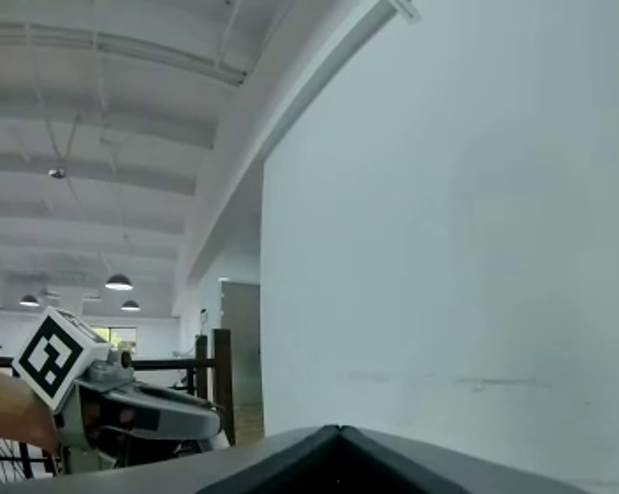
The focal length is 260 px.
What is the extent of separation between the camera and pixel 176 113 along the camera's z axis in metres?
2.853

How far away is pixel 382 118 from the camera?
2.298ft

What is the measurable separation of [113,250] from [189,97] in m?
3.610

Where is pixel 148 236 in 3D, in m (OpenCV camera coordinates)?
(-2.969, -0.282, 4.679)

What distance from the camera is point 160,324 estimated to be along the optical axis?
4655 millimetres

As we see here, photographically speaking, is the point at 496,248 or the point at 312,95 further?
the point at 312,95

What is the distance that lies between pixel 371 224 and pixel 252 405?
413.7 cm

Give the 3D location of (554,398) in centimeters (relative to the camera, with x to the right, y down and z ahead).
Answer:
(33.7, 19.2, 23.6)

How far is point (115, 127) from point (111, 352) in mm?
3434

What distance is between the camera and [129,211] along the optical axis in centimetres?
423.3

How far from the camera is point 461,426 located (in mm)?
338

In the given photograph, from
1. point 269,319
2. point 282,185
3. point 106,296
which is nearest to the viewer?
point 269,319

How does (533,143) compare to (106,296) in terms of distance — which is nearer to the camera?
(533,143)

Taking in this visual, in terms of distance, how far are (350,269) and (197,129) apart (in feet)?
10.527

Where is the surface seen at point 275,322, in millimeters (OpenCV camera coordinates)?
(-142, 300, 1040)

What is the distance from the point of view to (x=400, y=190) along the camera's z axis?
0.594 meters

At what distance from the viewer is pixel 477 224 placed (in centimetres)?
41.5

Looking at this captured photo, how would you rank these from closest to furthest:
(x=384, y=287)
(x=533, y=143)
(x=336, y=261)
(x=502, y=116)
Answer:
1. (x=533, y=143)
2. (x=502, y=116)
3. (x=384, y=287)
4. (x=336, y=261)

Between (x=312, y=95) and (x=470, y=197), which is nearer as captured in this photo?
(x=470, y=197)

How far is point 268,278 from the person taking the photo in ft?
3.862

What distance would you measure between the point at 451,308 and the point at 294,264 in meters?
0.635

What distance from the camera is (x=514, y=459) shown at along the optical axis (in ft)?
0.809

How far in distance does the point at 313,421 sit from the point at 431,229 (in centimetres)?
64.7
